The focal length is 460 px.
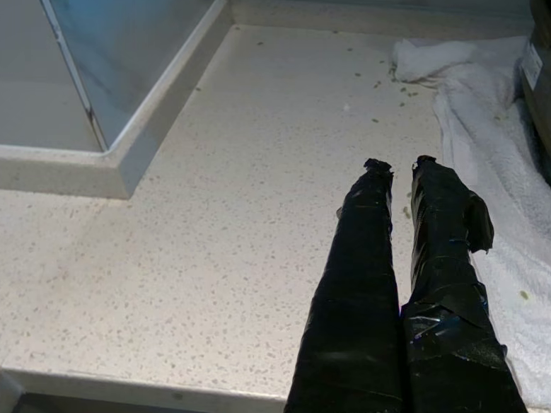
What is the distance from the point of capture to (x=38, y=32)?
0.376 m

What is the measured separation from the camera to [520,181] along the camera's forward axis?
43.8 cm

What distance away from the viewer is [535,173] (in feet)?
1.452

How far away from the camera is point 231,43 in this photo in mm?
711

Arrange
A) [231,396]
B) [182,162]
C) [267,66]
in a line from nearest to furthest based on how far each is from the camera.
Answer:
[231,396]
[182,162]
[267,66]

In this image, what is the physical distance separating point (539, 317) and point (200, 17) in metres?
0.567

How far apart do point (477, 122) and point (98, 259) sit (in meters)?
0.422

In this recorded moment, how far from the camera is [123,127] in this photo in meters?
0.474

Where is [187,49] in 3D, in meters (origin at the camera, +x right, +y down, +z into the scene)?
(-0.107, -0.195, 0.606)

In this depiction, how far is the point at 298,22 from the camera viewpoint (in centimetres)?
74.1

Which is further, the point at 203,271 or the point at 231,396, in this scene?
the point at 203,271

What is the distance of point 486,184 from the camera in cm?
44.8

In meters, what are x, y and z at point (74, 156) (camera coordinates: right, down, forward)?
(-0.178, -0.044, 0.451)

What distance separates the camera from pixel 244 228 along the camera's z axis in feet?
1.421

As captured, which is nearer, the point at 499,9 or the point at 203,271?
the point at 203,271

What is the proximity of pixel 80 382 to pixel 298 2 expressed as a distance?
0.610 meters

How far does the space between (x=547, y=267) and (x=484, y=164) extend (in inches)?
5.65

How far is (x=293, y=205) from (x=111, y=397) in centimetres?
21.8

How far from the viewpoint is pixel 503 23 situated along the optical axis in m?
0.671

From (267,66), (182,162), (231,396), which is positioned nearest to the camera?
(231,396)

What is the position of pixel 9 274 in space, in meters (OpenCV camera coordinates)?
(-0.214, 0.056, 0.412)

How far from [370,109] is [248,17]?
29.6 centimetres

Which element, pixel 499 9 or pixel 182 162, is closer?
pixel 182 162
